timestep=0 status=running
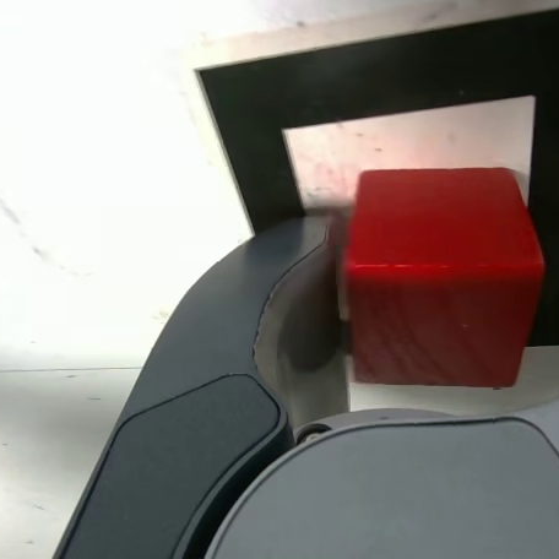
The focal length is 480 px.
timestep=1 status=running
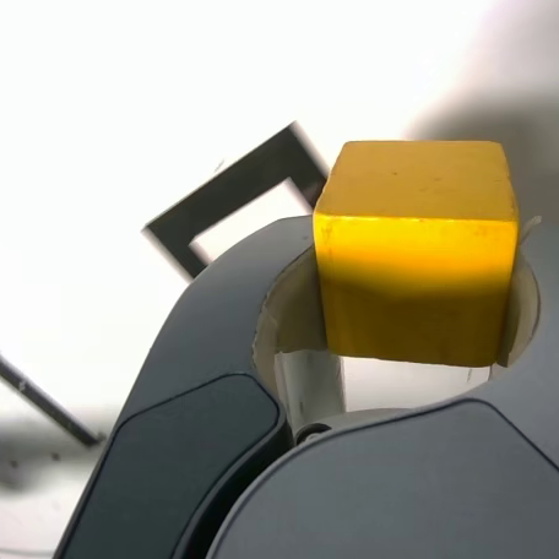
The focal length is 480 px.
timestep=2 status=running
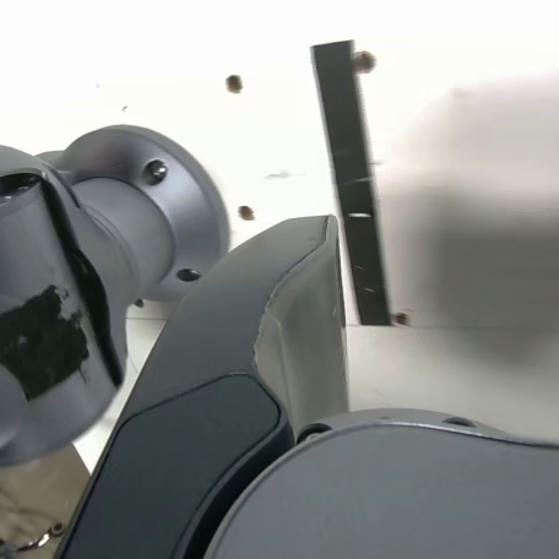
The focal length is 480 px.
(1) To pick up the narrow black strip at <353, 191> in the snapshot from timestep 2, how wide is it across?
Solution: 1.8 cm
